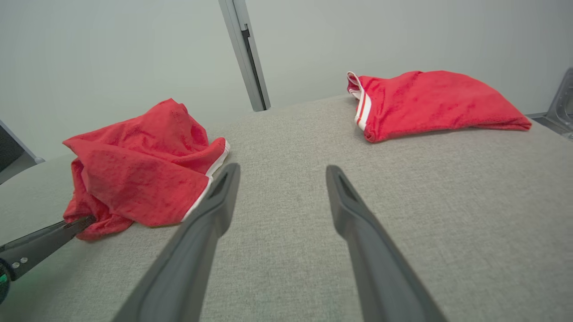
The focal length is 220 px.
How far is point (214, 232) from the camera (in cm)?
7.5
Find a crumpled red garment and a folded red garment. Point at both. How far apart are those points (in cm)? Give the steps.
Crumpled red garment: pixel (143, 179), depth ≈ 21.8 cm
Folded red garment: pixel (425, 103), depth ≈ 30.0 cm
Gap across the image ≈ 35.3 cm
Depth gap = 30.0 - 21.8 = 8.2 cm
Distance = √(gap across the image² + depth gap²) = √(35.3² + 8.2²) = 36.2 cm
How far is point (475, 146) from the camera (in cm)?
24.9
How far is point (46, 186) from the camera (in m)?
0.38
